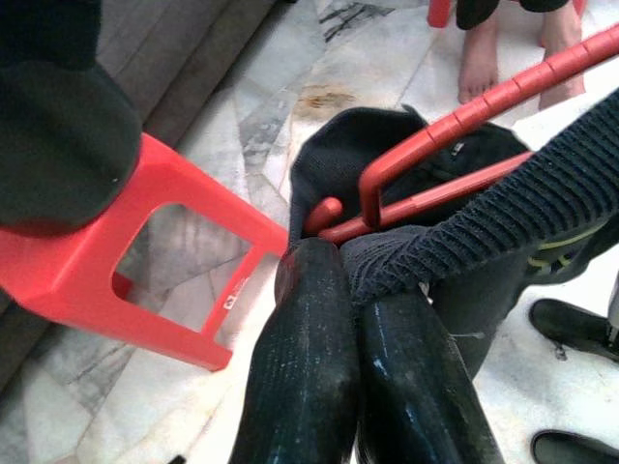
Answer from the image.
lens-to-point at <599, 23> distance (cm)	85.0
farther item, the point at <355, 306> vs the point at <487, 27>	point at <487, 27>
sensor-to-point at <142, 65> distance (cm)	75.3
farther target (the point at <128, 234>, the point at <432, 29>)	point at <432, 29>
